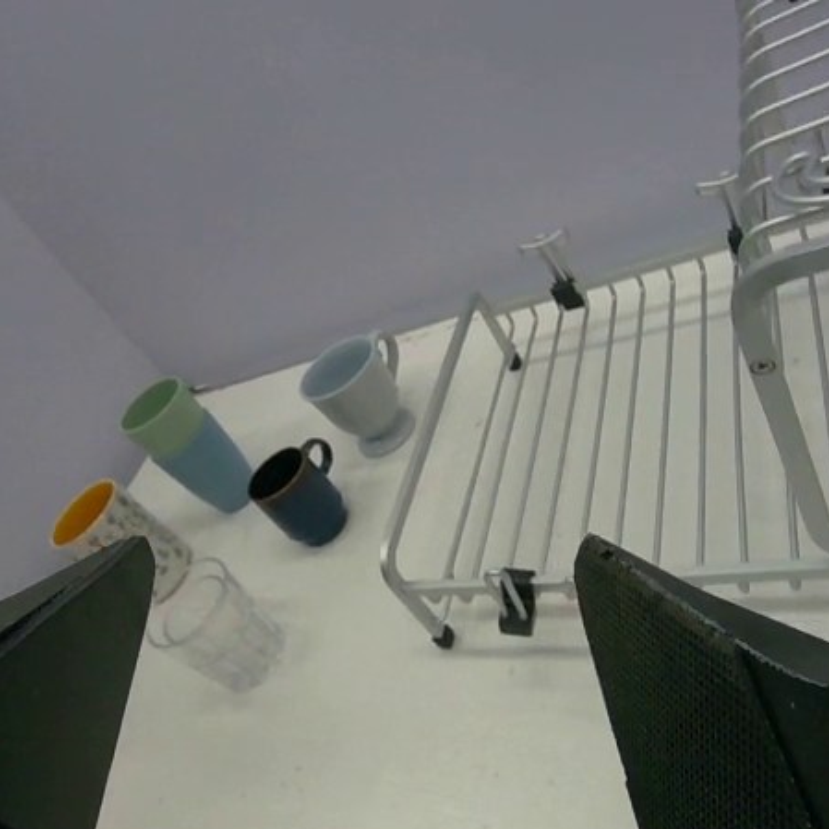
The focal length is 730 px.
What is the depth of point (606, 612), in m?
0.129
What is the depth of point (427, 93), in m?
0.678
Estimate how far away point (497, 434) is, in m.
0.644
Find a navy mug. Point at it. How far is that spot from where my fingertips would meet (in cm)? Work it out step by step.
Where the fingertips would meet: pixel (358, 542), depth ≈ 14.9 cm
Navy mug: pixel (290, 488), depth ≈ 62.4 cm
Forward = object depth - fingertip depth = 62.4 - 14.9 = 47.5 cm
Right of the fingertips ≈ -6.3 cm
Down from the fingertips ≈ 1.1 cm
Total distance = √(forward² + right² + down²) = √(47.5² + (-6.3)² + 1.1²) = 47.9 cm
